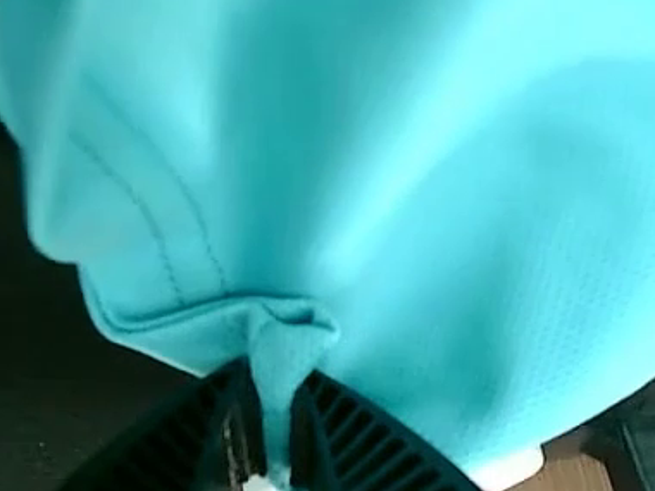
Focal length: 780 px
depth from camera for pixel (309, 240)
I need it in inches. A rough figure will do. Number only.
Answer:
5
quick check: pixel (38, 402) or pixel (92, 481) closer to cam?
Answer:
pixel (92, 481)
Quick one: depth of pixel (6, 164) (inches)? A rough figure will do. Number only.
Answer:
5
